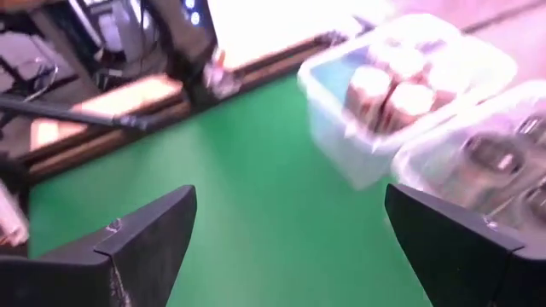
(1) Determine the distance from the spot at 448,38 to the spot at 404,61.
(a) 210 mm
(b) 106 mm
Solution: (b) 106 mm
(2) i need the depth for the spot at 486,67
(a) 400 mm
(b) 245 mm
(c) 653 mm
(d) 150 mm
Solution: (a) 400 mm
(3) Tell me how far it is between the spot at 235,95 and the spot at 334,231.
(a) 727 mm
(b) 331 mm
Solution: (b) 331 mm
(4) How far away from the viewer does the spot at 235,95 sit?
(a) 1140 mm
(b) 569 mm
Solution: (b) 569 mm
(5) Say the depth of the spot at 448,38.
(a) 438 mm
(b) 640 mm
Solution: (a) 438 mm
